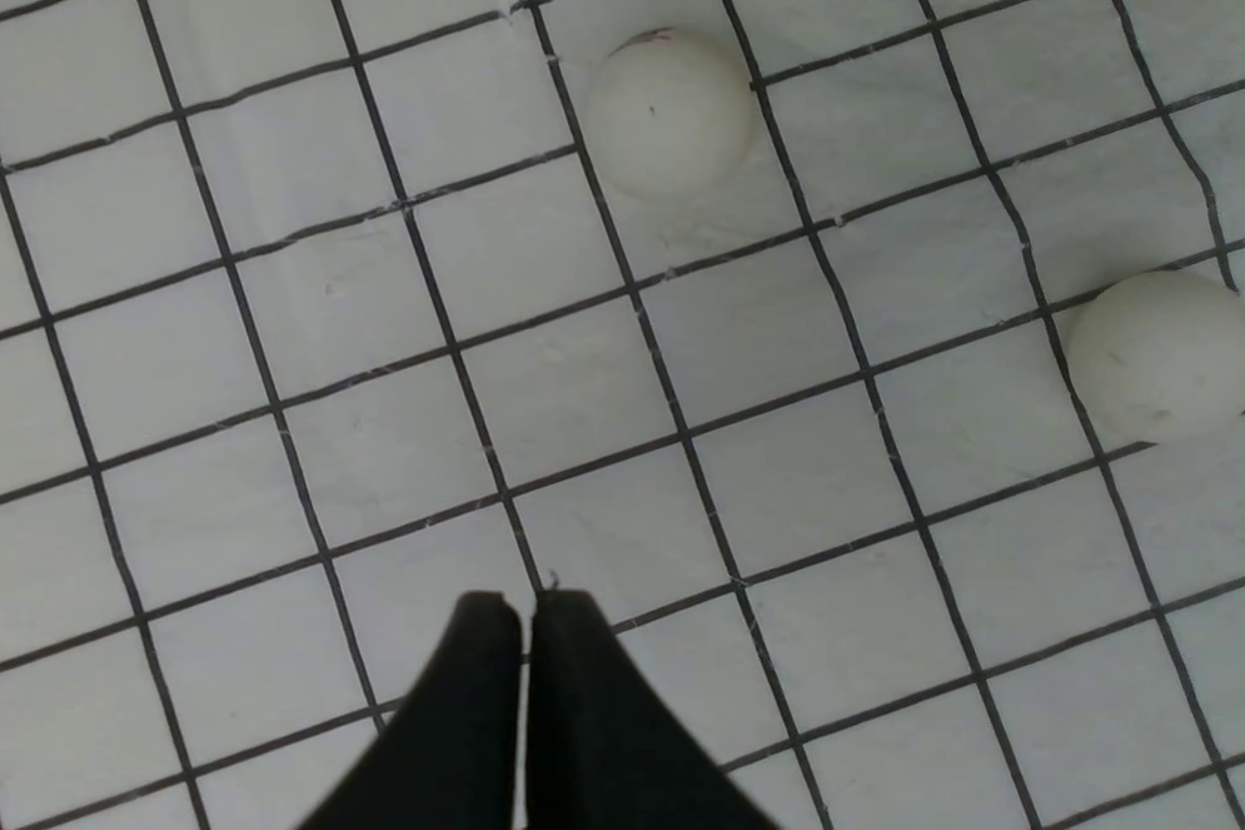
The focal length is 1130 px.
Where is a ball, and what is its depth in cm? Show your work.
Pixel: (1165, 346)
Edge pixels: (1146, 274), (1187, 437)
Size in the image = sqrt((1187 - 1146)**2 + (437 - 274)**2) = 168 px
Physical size ~ 3.8 cm
Depth = focal length * physical size / size in the image = 1130 * 3.8 / 168 = 25.6 cm
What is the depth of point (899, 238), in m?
0.286
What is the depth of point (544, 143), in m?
0.289
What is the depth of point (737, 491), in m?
0.281
